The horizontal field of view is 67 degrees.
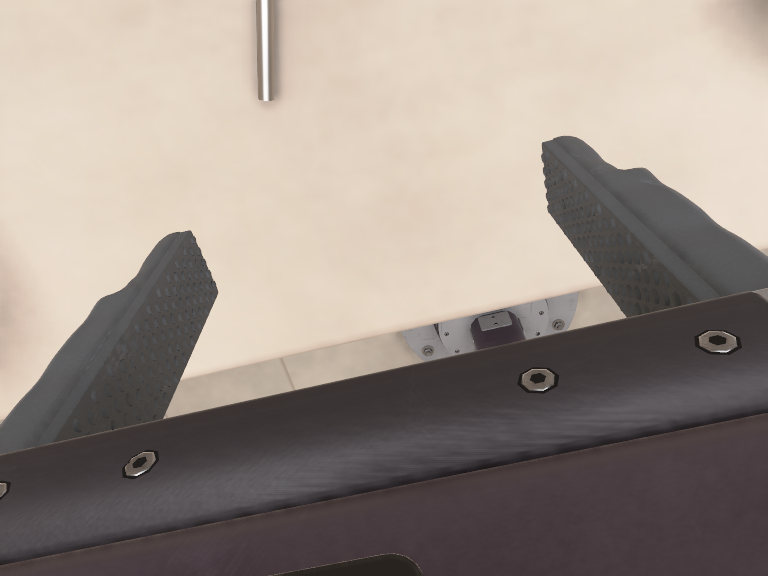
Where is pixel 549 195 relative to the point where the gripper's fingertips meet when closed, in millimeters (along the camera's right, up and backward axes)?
(54, 7, 9)

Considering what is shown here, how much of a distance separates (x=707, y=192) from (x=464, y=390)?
0.312m

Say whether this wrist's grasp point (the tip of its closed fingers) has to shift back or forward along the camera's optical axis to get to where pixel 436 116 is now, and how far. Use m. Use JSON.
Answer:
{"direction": "forward", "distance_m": 0.114}

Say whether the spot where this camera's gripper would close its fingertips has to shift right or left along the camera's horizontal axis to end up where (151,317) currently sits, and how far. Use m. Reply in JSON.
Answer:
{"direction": "left", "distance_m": 0.054}

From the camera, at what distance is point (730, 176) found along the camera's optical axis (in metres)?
0.319

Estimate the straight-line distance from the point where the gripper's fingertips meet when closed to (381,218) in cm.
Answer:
14.1

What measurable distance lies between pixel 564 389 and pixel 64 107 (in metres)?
0.306

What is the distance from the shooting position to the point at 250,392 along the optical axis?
129.2cm

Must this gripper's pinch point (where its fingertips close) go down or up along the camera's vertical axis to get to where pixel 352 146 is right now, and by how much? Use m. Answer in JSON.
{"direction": "up", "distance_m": 0.053}

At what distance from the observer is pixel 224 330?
1.175ft

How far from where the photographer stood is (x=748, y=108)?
301mm

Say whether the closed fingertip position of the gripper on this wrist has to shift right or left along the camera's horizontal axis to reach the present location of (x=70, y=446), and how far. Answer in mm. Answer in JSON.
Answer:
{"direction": "left", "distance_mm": 39}

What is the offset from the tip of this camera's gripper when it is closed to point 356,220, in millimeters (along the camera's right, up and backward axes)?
(-11, 17, -140)

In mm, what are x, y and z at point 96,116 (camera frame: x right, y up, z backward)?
(-145, 87, -293)

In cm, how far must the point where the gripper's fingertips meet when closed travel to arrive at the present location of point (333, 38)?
13.8

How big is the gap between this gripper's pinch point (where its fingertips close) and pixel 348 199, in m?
0.138

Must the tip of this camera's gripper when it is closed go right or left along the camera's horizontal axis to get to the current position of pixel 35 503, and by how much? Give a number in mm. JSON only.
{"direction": "left", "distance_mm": 39}

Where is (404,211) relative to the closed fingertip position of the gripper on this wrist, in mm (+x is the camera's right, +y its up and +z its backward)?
(16, 21, -139)

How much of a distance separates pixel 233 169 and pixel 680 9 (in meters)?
0.235

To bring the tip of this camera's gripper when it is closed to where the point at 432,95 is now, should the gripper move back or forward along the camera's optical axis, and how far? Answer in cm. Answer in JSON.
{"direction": "forward", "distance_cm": 10.9}
